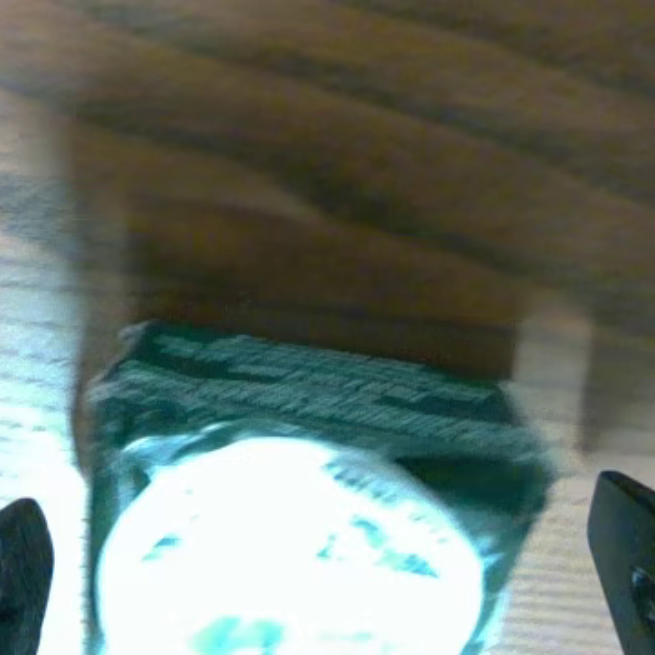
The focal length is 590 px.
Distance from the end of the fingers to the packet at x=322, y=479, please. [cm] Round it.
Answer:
It's 2 centimetres.
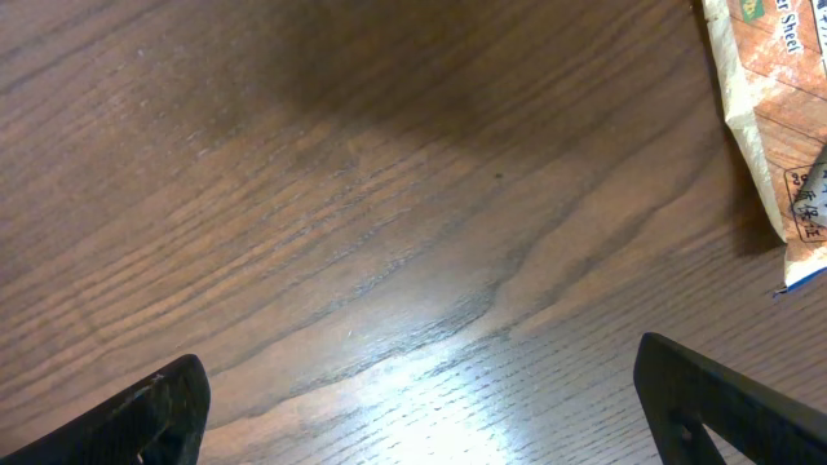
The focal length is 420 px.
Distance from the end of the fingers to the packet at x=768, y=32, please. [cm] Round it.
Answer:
It's 17 centimetres.
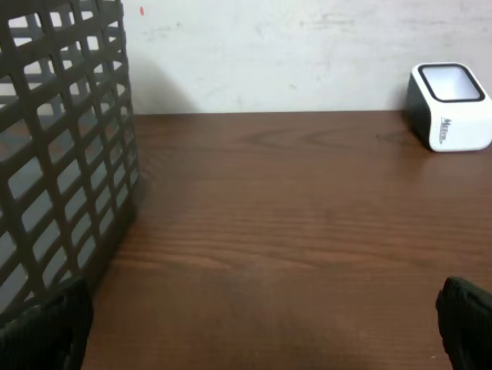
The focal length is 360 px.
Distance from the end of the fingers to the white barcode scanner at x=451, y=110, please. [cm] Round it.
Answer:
It's 45 centimetres.
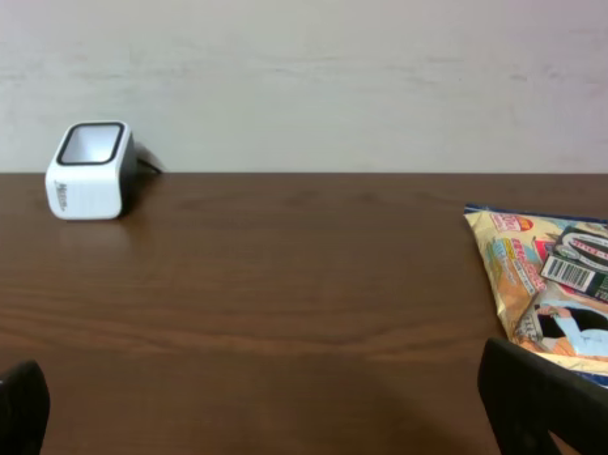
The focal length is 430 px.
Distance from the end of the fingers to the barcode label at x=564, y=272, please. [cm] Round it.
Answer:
It's 33 centimetres.
